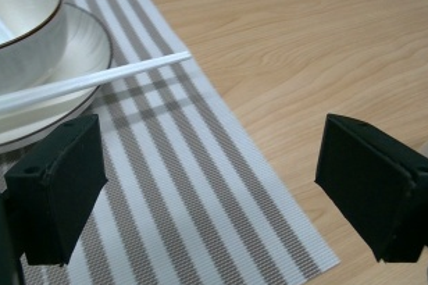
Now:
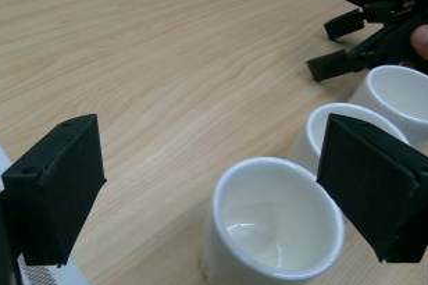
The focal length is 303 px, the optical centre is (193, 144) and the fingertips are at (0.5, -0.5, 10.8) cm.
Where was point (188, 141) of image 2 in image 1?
[365, 103]
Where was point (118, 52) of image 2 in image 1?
[293, 19]
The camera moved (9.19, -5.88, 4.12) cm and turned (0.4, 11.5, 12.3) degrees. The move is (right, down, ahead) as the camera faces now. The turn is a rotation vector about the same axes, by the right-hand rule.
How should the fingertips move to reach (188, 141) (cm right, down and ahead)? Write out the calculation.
Match in image 1: (365, 103)
Lens distortion: small
With the camera's turn undone = (365, 103) rotated by (-0.4, -11.5, -12.3) degrees = (281, 82)
Shift in x = 281 − 188 = 93 px
Pixels from centre = 281 − 193 = 88 px
Depth = (focal length × move right − pixels from centre × move ahead) ÷ shift = (303 × 9.19 − 88 × 4.12) ÷ 93 = (2784.57 − 362.56) ÷ 93 = 2422.01 ÷ 93 = 26.0 cm
Right of the camera = (x − centre x) × depth ÷ focal length = (188 − 193) × 26.0 ÷ 303 = -0.4 cm
Down from the camera = (y − centre y) × depth ÷ focal length = (141 − 144) × 26.0 ÷ 303 = -0.3 cm
From the fingertips = (right, down, depth) − fingertips = (-0.4, -0.3, 26.0) − (0.5, -0.5, 10.8) = (-0.9, 0.2, 15.2) cm
Between the fingers? no
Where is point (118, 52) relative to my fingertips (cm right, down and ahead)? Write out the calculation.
Match in image 1: (293, 19)
Lens distortion: small
With the camera's turn undone = (293, 19) rotated by (-0.4, -11.5, -12.3) degrees = (202, 14)
Shift in x = 202 − 118 = 84 px
Pixels from centre = 202 − 193 = 9 px
Depth = (focal length × move right − pixels from centre × move ahead) ÷ shift = (303 × 9.19 − 9 × 4.12) ÷ 84 = (2784.57 − 37.08) ÷ 84 = 2747.49 ÷ 84 = 32.7 cm
Right of the camera = (x − centre x) × depth ÷ focal length = (118 − 193) × 32.7 ÷ 303 = -8.1 cm
Down from the camera = (y − centre y) × depth ÷ focal length = (52 − 144) × 32.7 ÷ 303 = -9.9 cm
From the fingertips = (right, down, depth) − fingertips = (-8.1, -9.9, 32.7) − (0.5, -0.5, 10.8) = (-8.6, -9.4, 21.9) cm
Between the fingers? no
